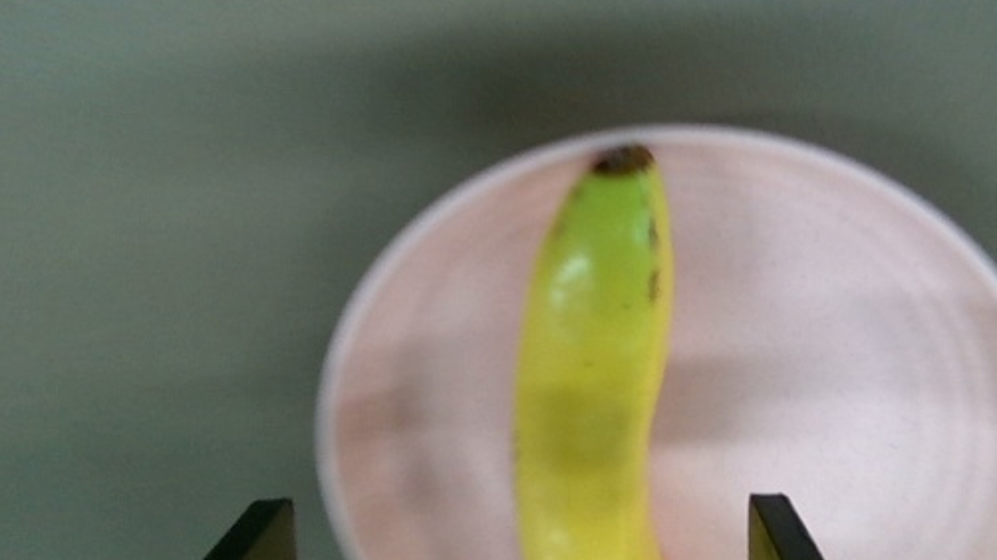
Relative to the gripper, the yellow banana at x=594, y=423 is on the right.
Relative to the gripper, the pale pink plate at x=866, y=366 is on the right.
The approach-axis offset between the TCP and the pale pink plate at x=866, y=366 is 0.05 metres.
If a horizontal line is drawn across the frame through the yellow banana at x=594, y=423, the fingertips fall below it.
